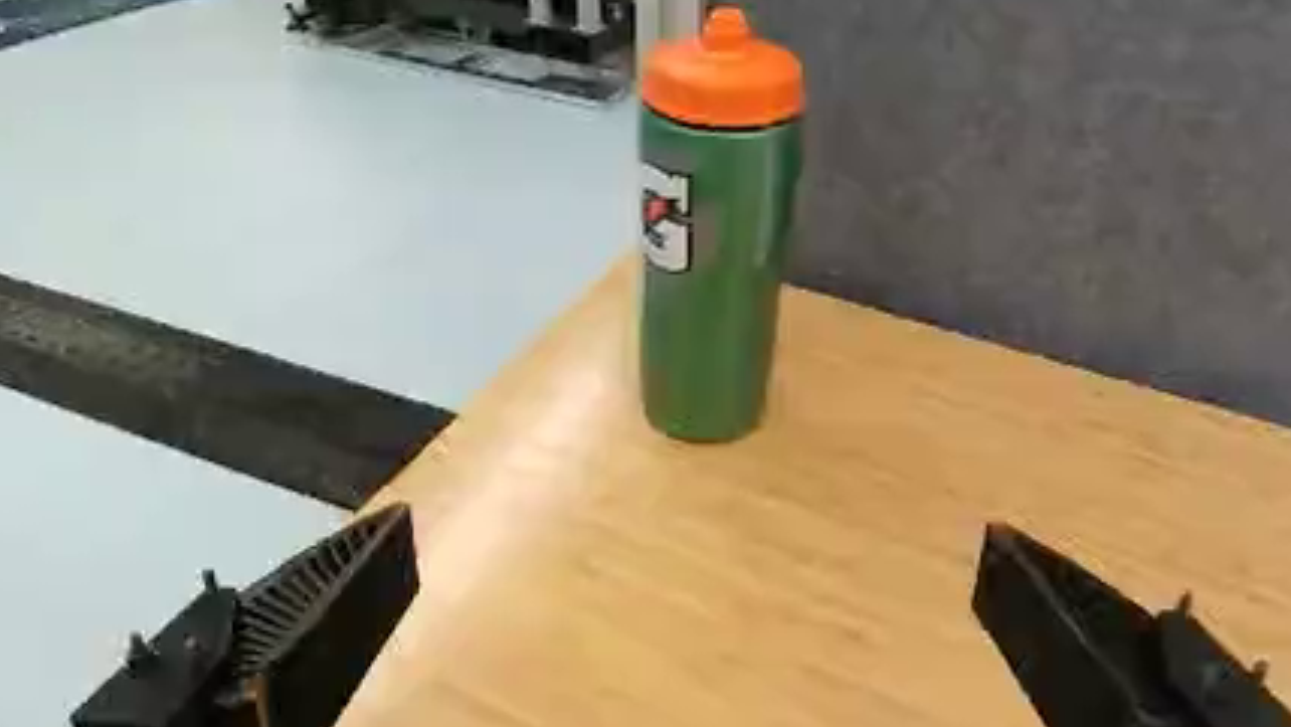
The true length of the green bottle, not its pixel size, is 0.224m.
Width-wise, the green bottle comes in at 0.069m.
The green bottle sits 0.337m from the camera.
